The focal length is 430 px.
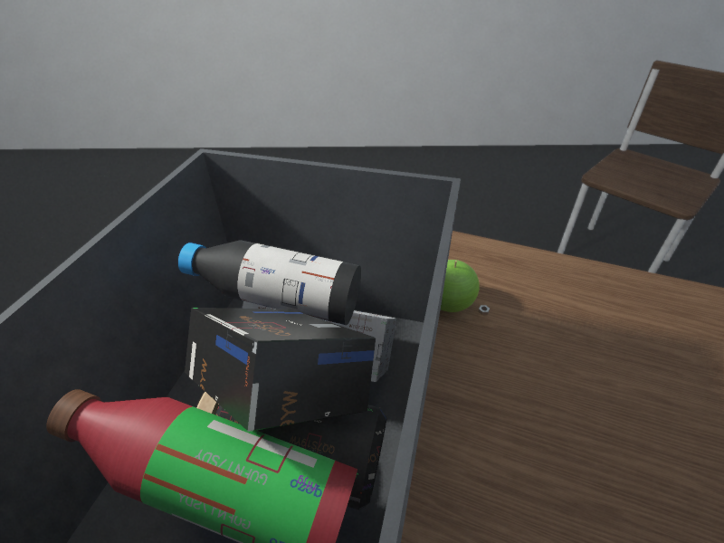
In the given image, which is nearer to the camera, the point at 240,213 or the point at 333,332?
the point at 333,332

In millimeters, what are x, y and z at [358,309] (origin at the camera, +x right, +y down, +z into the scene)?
(-4, 52, 603)

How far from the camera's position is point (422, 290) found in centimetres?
55.0

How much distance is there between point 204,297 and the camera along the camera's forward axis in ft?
1.809

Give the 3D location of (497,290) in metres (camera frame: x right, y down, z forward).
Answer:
(0.200, 0.027, 0.639)

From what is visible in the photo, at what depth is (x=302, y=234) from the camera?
0.541 metres

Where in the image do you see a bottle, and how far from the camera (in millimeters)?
(208, 469), 245 millimeters

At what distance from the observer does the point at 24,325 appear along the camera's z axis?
0.319m

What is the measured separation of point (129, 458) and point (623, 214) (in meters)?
2.773

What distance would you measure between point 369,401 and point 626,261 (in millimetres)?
2114

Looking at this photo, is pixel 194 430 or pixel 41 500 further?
pixel 41 500

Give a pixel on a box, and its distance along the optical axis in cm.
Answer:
(278, 365), 24.9 cm

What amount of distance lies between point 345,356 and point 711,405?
471 millimetres

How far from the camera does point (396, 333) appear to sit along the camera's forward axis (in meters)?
0.574

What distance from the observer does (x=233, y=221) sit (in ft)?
1.823

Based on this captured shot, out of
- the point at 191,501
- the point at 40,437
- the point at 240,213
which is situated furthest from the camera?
the point at 240,213

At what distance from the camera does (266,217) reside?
1.764 ft

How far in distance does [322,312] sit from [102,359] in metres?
0.211

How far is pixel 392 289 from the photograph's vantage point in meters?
0.562
